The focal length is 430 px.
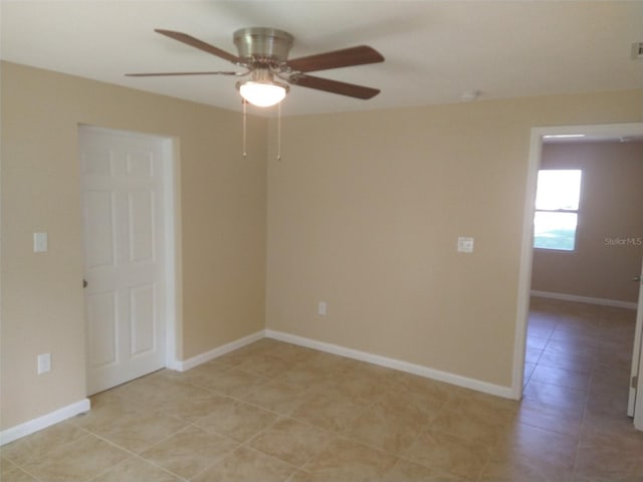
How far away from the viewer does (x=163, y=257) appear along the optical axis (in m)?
3.85

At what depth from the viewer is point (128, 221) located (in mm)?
3506

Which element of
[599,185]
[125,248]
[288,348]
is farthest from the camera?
[599,185]

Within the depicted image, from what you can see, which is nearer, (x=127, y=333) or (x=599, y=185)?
(x=127, y=333)

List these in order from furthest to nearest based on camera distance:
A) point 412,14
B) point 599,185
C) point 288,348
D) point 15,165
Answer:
point 599,185, point 288,348, point 15,165, point 412,14

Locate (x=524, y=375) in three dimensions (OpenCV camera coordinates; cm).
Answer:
(188, 124, 400)

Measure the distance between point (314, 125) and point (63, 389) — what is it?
309 centimetres

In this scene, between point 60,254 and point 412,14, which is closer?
point 412,14

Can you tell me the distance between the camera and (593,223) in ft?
21.6

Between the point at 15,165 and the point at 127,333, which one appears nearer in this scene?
the point at 15,165

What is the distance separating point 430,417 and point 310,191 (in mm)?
2375

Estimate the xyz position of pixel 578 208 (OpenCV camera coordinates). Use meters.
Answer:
(3.95, -0.50, 6.68)

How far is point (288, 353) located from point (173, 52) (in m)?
3.02

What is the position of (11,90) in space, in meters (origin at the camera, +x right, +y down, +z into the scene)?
(-1.87, -0.91, 2.62)

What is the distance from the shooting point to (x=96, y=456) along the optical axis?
2.63m

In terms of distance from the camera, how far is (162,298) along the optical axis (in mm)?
3889

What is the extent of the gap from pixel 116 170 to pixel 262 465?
241cm

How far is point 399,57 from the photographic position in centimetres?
237

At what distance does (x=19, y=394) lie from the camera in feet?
9.17

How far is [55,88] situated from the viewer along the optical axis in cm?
283

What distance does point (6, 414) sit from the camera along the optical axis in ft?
8.97

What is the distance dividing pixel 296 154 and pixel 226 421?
2.63 m

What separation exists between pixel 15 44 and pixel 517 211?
11.3ft
